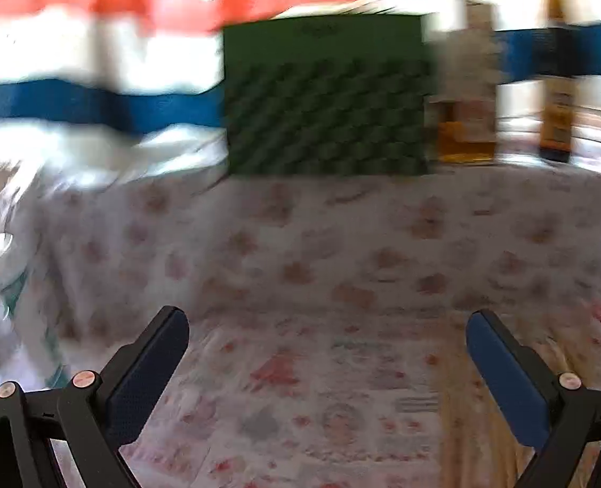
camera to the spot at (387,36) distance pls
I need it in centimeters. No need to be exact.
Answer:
20 centimeters
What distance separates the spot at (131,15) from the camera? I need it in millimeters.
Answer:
247 millimeters
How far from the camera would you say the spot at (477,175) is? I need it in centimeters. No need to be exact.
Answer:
26 centimeters
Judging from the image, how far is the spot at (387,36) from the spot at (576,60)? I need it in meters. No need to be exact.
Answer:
0.24 meters
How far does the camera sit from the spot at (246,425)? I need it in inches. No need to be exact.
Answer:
8 inches
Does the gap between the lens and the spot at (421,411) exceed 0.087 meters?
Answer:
yes
